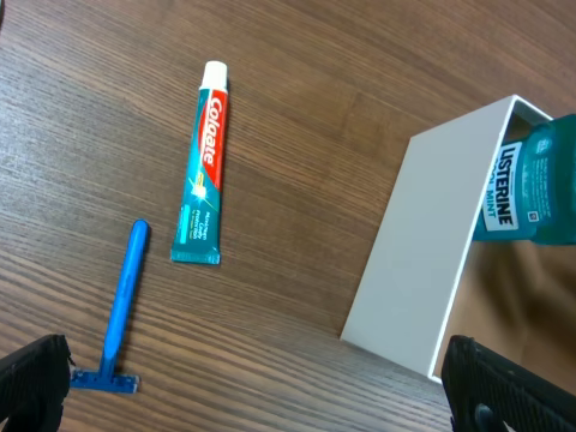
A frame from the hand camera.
To give the blue bottle at (558, 184) more sideways clearance from the toothpaste, which way should the blue bottle at (558, 184) be slid in the image, right or left?
Right
If columns are counted from the image's left edge, is the blue bottle at (558, 184)'s column number minus the toothpaste's positive or negative?
Positive
